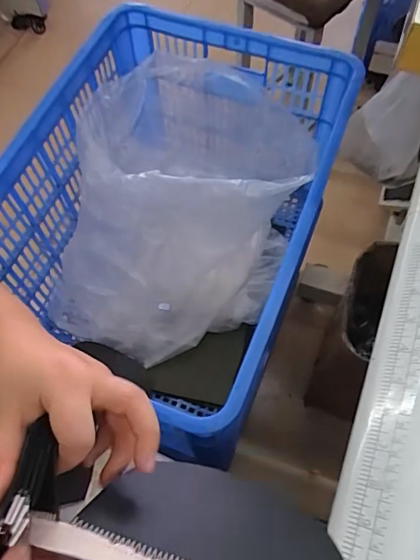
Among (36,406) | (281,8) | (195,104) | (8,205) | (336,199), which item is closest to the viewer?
(36,406)

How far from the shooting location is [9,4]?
1550mm

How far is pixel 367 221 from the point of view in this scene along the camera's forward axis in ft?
4.124

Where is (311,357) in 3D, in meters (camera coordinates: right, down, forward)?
(0.236, 0.185, 1.040)

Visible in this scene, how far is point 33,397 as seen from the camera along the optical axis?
0.278 metres

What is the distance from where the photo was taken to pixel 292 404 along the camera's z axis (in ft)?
3.342

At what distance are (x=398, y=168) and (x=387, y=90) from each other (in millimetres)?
141

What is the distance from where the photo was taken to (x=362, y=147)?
953 millimetres

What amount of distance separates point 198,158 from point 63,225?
0.334 meters

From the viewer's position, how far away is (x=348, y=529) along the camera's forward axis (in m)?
0.281

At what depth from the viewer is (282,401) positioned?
40.39 inches

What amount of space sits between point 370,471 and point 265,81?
2.134ft

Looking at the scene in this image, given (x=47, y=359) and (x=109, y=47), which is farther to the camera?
(x=109, y=47)

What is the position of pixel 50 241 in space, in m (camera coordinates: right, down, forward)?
(-0.257, -0.058, 0.742)

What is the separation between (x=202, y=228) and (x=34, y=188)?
248 mm

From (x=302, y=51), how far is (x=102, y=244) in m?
0.414

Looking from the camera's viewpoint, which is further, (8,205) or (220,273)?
(220,273)

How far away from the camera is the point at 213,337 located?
2.627 ft

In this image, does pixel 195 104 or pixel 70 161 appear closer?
pixel 70 161

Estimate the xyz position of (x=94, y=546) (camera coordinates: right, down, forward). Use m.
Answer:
(-0.063, 0.147, 0.237)

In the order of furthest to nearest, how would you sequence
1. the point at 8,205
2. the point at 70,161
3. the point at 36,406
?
the point at 70,161 > the point at 8,205 > the point at 36,406

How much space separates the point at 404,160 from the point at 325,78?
0.253m

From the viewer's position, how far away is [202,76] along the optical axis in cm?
77.7
